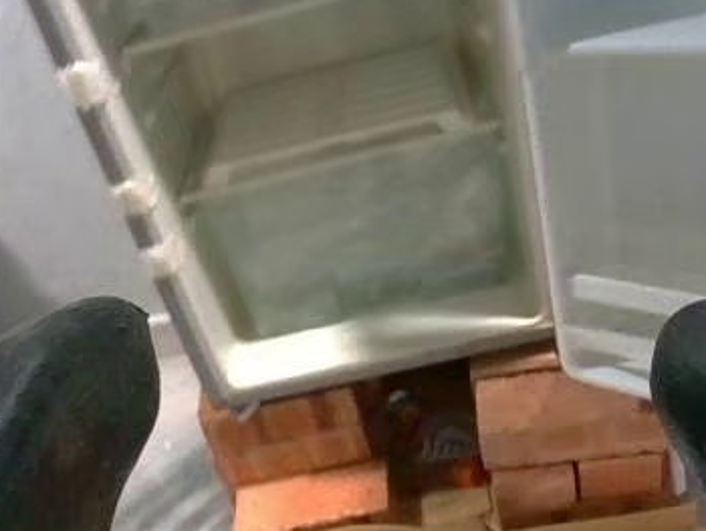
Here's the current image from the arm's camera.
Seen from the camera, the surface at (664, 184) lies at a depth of sixty-eight centimetres.
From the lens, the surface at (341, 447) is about one hundred nine centimetres away.
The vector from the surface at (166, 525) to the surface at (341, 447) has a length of thirty-one centimetres.
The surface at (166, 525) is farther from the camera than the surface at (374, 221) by nineteen centimetres.
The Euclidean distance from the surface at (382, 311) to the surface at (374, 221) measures thirteen centimetres.
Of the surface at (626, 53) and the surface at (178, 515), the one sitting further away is the surface at (178, 515).
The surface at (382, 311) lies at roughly one hundred six centimetres from the camera.
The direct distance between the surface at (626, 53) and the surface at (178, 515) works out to ninety-one centimetres.
